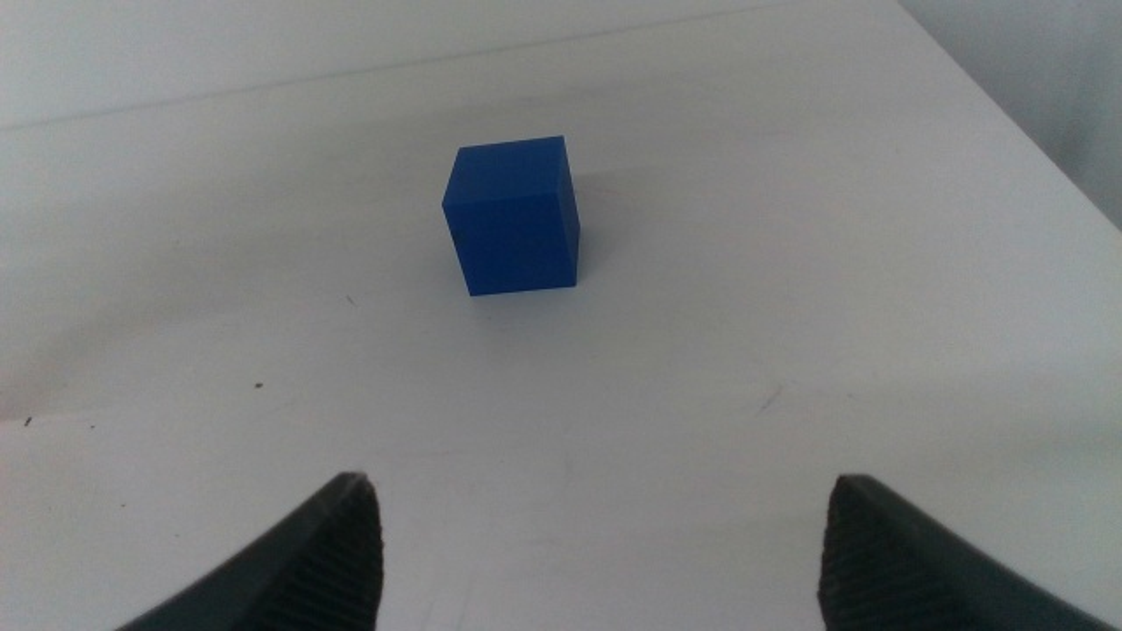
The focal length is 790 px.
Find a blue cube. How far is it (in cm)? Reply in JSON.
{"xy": [509, 195], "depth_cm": 33.3}
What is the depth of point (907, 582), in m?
0.09
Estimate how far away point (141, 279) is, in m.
0.43
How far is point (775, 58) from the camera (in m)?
0.52
